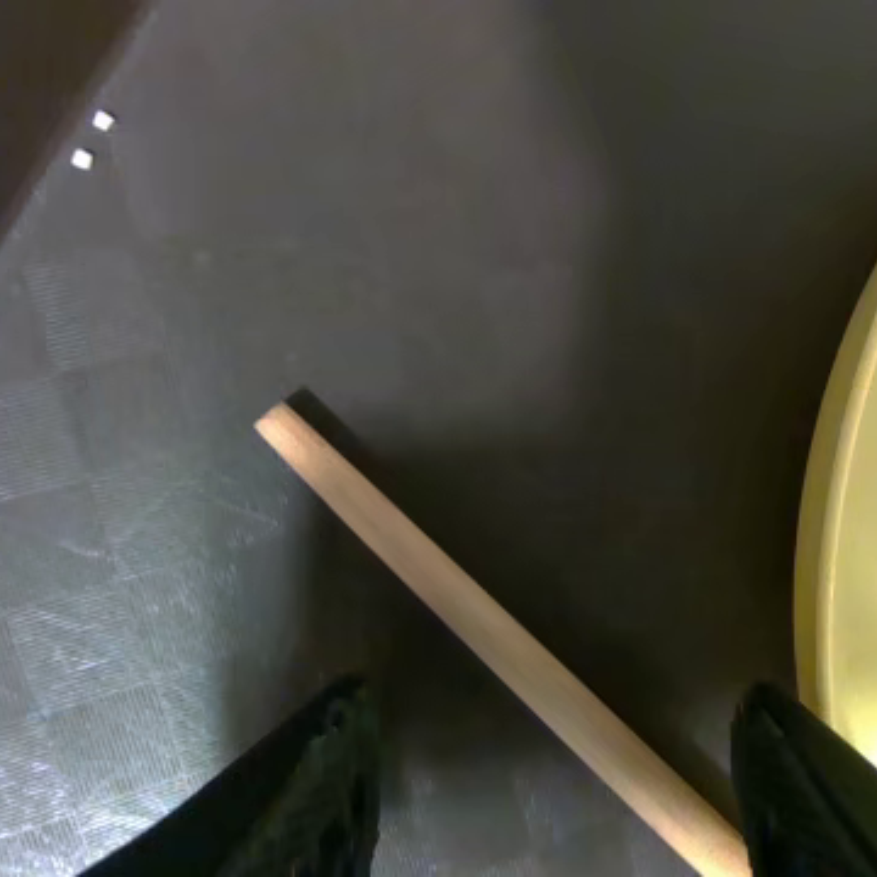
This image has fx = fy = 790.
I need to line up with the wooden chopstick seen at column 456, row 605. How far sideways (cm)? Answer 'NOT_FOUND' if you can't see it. 1.2 cm to the left.
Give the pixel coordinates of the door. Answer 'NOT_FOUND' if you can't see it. NOT_FOUND
